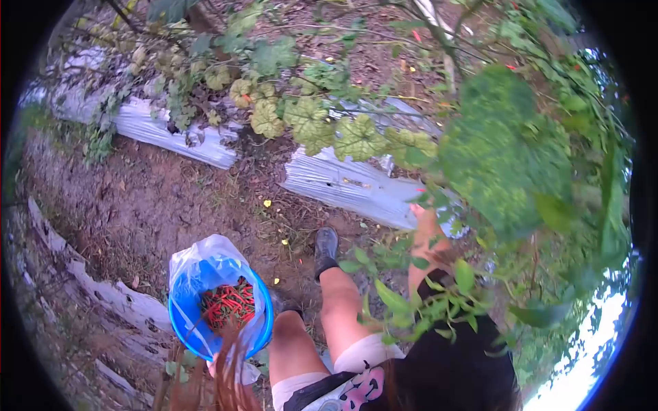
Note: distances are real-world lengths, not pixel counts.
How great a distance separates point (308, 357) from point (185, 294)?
1.242ft

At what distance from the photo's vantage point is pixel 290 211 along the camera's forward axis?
3.023ft

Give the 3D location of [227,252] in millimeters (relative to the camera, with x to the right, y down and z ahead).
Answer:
(-218, 103, 424)

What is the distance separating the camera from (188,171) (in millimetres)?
819

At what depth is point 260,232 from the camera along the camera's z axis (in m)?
0.95

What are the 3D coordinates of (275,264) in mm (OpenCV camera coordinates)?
(-250, 288, 991)

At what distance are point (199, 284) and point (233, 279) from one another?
99 millimetres

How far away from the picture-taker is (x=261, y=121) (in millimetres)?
428

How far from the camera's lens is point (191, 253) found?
344mm

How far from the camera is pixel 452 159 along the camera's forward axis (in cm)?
12.6

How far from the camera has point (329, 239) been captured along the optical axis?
980 millimetres

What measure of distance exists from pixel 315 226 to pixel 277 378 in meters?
0.66

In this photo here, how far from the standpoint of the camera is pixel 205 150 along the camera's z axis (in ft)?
2.49

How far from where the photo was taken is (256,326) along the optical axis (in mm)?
410

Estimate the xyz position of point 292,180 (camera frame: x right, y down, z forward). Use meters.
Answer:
(-0.140, -0.110, 0.865)
